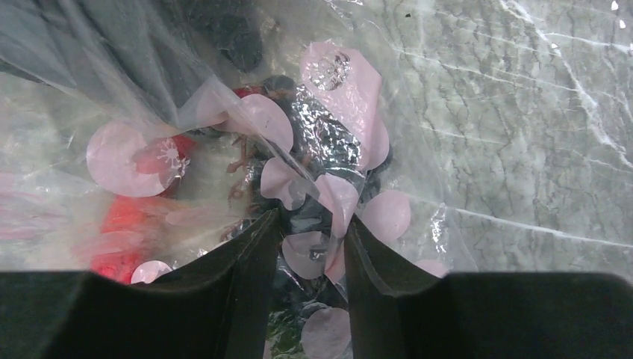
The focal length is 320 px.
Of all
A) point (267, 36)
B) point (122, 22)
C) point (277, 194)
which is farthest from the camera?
point (267, 36)

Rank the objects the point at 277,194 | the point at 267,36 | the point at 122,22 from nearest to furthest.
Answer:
the point at 122,22 < the point at 277,194 < the point at 267,36

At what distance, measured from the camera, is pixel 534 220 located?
0.190 m

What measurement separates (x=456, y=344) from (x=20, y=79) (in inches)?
8.88

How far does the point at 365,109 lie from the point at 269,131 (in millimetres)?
40

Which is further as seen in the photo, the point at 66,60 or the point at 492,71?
the point at 492,71

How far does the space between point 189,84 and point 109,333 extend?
0.084 meters

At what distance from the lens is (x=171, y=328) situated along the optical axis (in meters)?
0.051

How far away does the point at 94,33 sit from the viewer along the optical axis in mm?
91

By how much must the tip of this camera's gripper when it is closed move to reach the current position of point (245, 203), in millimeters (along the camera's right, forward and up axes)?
(-33, 15, 6)

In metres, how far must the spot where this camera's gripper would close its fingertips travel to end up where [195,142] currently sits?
0.073

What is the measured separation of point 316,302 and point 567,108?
171 millimetres

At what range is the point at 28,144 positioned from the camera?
6.77 inches

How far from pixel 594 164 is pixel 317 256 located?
17.0 centimetres

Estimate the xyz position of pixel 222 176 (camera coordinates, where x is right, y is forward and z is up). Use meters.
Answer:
(-0.053, 0.172, 0.001)

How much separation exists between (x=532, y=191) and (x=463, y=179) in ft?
0.139

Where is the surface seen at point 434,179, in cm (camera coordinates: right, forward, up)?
(6.4, 18.3, -0.1)

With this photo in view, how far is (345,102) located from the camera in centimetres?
13.3

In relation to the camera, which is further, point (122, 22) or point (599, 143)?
point (599, 143)

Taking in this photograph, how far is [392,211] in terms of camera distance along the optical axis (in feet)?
0.564

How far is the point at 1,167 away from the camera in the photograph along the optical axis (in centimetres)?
17.4

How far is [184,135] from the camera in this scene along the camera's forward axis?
162mm

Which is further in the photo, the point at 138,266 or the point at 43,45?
the point at 138,266

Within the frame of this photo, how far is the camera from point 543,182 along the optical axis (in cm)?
18.5

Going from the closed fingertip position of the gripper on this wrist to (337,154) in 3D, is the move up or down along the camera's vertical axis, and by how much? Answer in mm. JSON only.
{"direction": "up", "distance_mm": 28}

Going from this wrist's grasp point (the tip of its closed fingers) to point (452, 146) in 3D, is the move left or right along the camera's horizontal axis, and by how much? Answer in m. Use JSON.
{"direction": "right", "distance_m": 0.078}

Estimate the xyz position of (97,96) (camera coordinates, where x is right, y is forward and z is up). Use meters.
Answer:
(-0.071, 0.101, 0.026)
